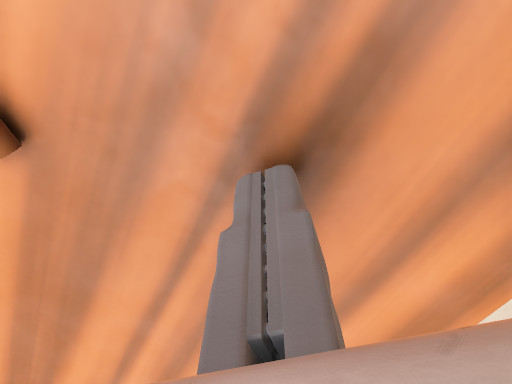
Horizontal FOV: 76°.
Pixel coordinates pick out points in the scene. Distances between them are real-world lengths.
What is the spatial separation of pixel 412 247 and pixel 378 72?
0.283 ft

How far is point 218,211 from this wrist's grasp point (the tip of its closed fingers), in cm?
3.1

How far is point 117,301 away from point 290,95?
15.2 centimetres

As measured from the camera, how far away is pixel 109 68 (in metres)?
0.120

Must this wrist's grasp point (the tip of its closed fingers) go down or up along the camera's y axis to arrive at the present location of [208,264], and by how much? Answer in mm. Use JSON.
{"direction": "down", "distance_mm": 47}

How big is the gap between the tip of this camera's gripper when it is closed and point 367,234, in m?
0.056

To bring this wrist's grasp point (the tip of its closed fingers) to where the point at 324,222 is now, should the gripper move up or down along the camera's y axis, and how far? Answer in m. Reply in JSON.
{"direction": "down", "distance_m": 0.024}

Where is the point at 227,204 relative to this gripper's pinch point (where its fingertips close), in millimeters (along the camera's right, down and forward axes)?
(-19, 15, 4)

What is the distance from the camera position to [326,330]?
2.41 inches

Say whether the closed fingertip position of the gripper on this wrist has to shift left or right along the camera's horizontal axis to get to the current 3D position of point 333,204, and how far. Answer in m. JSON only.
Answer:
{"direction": "right", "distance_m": 0.028}

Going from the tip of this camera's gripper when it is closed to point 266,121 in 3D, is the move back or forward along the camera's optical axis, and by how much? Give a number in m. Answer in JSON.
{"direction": "back", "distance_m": 0.018}

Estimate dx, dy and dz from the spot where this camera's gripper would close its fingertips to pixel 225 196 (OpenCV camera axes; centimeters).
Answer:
(-2.0, 1.2, 0.2)

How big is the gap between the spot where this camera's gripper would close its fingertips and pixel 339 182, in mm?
30

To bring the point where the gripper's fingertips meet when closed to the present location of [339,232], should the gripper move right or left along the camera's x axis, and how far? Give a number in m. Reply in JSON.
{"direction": "right", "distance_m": 0.033}

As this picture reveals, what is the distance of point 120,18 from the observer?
0.111 meters

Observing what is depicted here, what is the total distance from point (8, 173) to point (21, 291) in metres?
0.082

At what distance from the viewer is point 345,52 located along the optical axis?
0.113 meters

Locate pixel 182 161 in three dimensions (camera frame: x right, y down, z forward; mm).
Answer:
(-31, -13, 139)

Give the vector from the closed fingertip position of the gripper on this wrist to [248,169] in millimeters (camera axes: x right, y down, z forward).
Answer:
(-9, 0, -6)

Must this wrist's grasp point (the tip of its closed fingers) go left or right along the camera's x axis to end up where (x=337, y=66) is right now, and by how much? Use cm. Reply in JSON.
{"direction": "right", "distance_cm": 2.2}
